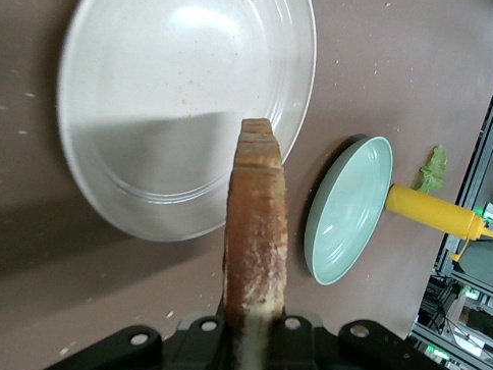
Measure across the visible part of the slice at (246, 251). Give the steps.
Actual size ≈ 1.8 cm
Opposite edges: (225, 251), (286, 253)
Apparent size = √((286 − 225)² + (253 − 251)²) = 61 px
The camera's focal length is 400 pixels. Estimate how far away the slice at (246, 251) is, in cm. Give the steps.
Distance from the camera = focal length × actual size ÷ apparent size = 400 × 1.8 ÷ 61 = 11.8 cm
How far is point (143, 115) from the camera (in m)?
0.225
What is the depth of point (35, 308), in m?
0.219
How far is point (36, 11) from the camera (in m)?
0.176
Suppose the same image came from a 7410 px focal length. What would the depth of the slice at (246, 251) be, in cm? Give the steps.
Distance from the camera = focal length × actual size ÷ apparent size = 7410 × 1.8 ÷ 61 = 218.7 cm
